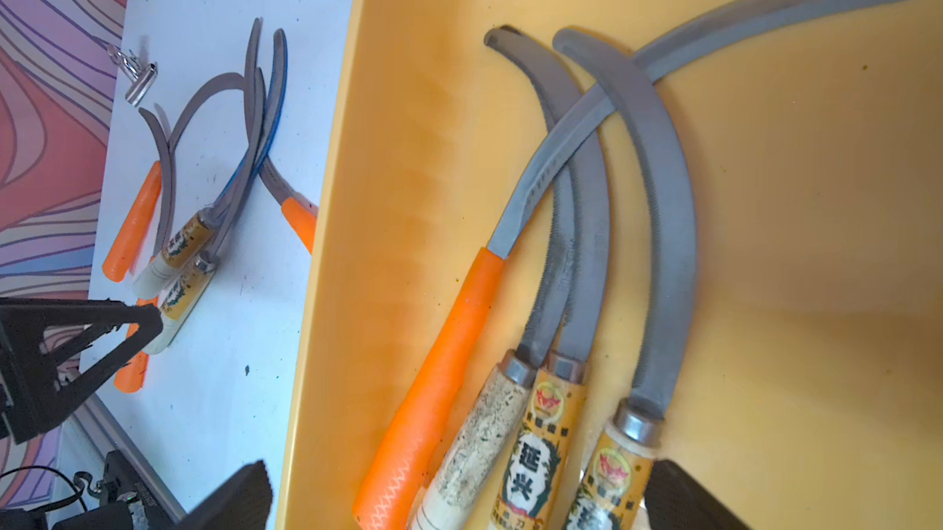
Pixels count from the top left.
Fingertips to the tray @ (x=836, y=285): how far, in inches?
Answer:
5.5 inches.
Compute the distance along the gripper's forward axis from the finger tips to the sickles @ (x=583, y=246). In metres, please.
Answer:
0.095 metres.
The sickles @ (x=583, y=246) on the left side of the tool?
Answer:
No.
